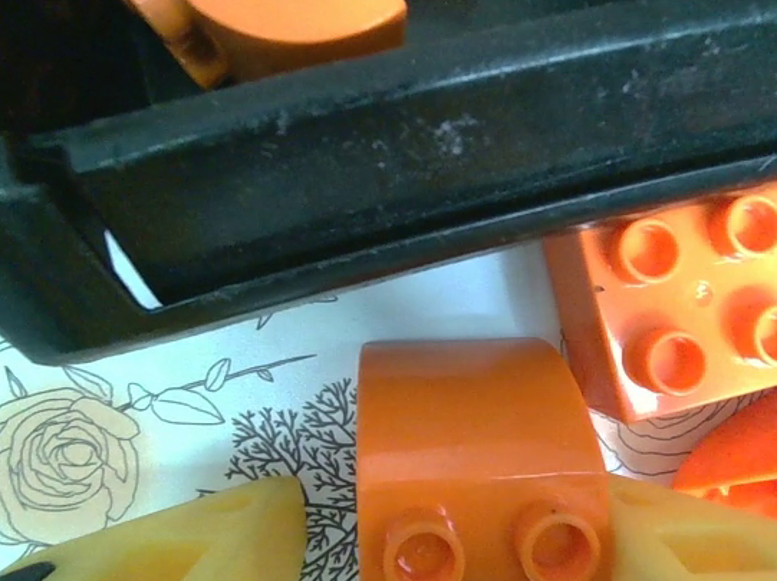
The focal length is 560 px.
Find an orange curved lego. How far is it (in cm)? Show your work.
Position in the image: (240, 12)
Edge pixels: (144, 17), (405, 17)
Size in pixels = 405 - 144 = 261 px
Actual size ≈ 3.1 cm
Distance from the camera = focal length * actual size / size in pixels = 560 * 3.1 / 261 = 6.7 cm
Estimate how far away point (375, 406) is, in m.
0.080
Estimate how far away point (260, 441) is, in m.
0.095
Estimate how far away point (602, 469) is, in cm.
7.3
